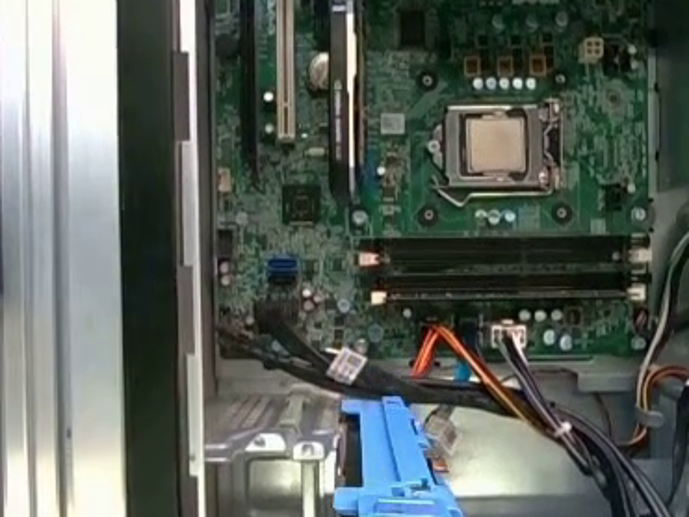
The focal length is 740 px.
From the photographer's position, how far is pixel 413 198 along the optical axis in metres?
0.413

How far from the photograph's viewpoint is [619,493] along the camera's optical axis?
33.4cm

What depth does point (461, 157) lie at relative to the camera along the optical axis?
409 millimetres

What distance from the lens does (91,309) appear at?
0.432 metres

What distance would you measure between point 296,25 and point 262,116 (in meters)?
0.054

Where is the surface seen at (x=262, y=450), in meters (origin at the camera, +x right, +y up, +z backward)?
(-0.031, -0.072, -0.272)

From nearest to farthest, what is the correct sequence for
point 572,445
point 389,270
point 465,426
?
1. point 572,445
2. point 389,270
3. point 465,426

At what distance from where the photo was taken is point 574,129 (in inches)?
16.31

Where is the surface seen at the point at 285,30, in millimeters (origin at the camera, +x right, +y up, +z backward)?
(-33, 124, -409)

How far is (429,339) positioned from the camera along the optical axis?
37.9 cm

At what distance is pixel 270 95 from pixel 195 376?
193 mm

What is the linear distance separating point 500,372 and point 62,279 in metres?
0.259

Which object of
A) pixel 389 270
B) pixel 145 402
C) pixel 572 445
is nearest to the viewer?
pixel 145 402

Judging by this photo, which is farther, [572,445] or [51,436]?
[51,436]

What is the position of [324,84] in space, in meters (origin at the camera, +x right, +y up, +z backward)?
(-0.011, 0.095, -0.410)

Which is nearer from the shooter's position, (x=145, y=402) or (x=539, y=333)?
(x=145, y=402)

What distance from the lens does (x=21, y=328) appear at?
433 mm

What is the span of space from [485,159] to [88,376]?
26.2cm

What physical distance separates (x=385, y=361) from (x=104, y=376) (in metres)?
0.166

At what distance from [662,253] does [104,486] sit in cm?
35.3

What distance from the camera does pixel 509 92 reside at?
0.414 meters

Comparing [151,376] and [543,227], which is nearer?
[151,376]

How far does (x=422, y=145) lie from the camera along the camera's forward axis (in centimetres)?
41.4
